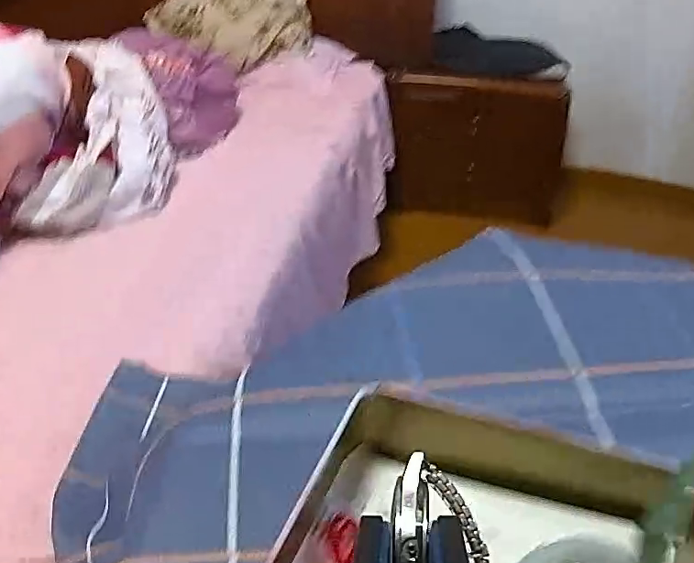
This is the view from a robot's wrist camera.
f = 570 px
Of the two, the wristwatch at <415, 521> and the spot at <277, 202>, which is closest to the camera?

the wristwatch at <415, 521>

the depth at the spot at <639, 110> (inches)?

71.9 inches

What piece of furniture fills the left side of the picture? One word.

Bed

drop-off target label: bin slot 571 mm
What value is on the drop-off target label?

The drop-off target label says 571 mm.

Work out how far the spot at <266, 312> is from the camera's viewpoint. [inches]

26.2 inches

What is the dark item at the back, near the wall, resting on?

It's resting on top of the brown wooden cabinet beside the bed.

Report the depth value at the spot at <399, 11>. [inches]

62.0 inches

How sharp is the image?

It's fairly soft and blurry, especially in the background.

